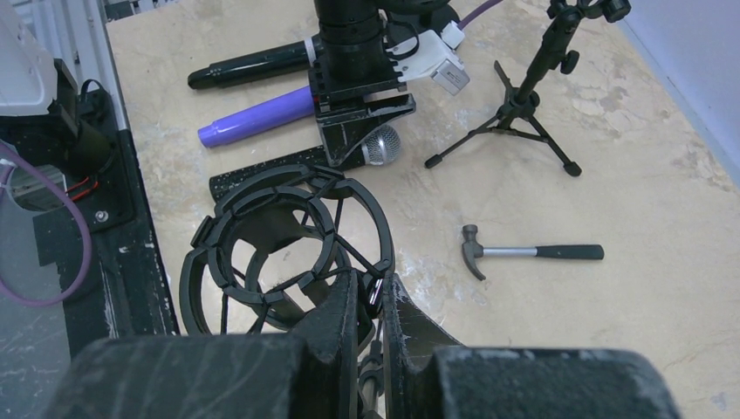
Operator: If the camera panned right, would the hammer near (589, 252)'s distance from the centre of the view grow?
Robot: no
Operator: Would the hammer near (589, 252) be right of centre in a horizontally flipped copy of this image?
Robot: no
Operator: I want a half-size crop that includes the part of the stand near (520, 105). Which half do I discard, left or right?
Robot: left
